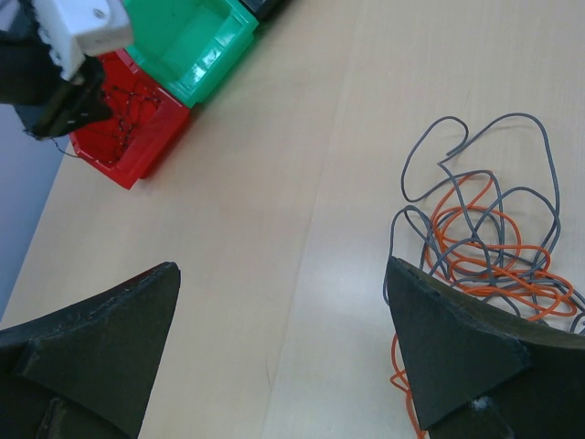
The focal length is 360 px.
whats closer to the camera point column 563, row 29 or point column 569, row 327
Point column 569, row 327
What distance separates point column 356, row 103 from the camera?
12.3 inches
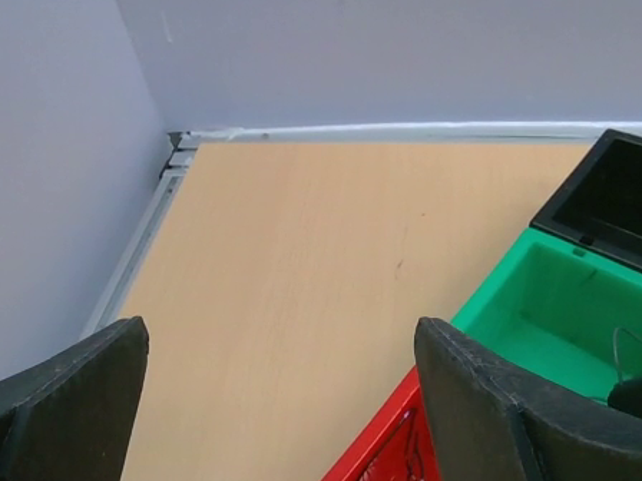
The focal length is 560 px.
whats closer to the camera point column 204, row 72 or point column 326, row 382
Point column 326, row 382
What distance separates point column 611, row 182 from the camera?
16.5 inches
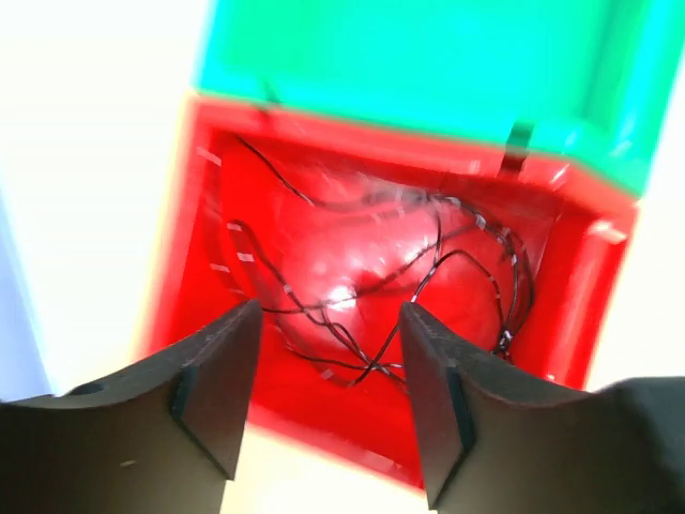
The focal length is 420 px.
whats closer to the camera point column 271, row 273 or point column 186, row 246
Point column 186, row 246
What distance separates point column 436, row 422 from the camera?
3.7 inches
